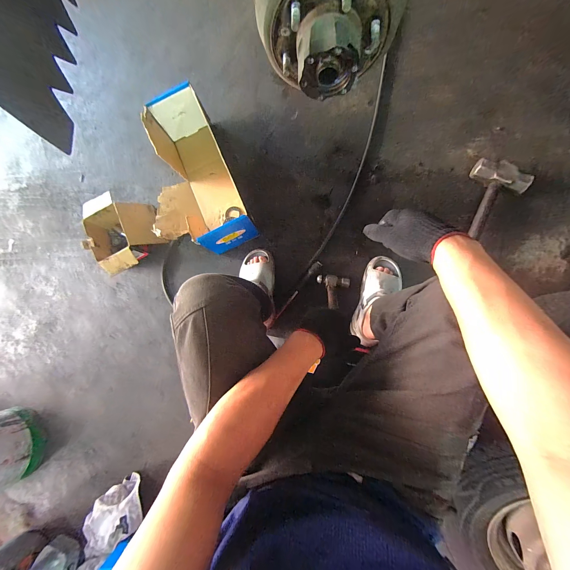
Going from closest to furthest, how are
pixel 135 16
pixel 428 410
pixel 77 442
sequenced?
pixel 428 410 < pixel 77 442 < pixel 135 16

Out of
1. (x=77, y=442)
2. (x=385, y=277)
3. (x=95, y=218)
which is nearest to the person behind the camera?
(x=385, y=277)

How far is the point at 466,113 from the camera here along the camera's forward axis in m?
0.993

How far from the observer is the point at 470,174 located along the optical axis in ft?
2.926

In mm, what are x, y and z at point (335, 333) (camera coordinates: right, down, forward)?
(172, 164, 847)

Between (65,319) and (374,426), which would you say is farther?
(65,319)

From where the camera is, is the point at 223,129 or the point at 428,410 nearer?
the point at 428,410

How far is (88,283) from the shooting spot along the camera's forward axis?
1042 millimetres

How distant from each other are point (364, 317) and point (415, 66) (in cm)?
104.7

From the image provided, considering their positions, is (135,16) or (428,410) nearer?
(428,410)

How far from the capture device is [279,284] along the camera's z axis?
90.3cm

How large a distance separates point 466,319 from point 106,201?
114.7cm

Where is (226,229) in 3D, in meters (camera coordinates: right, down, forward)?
(-0.189, -0.181, 0.810)

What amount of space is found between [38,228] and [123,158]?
49.2 cm

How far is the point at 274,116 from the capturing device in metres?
1.025

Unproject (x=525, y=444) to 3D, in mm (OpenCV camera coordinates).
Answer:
(235, 156, 244)

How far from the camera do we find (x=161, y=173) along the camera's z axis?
1.025m

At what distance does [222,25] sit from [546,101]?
4.343ft

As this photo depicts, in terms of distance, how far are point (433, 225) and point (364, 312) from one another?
0.477m

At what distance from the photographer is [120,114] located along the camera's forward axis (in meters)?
1.085

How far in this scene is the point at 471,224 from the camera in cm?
85.8

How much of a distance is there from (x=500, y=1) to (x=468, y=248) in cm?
170.2

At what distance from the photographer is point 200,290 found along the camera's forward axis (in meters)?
0.382
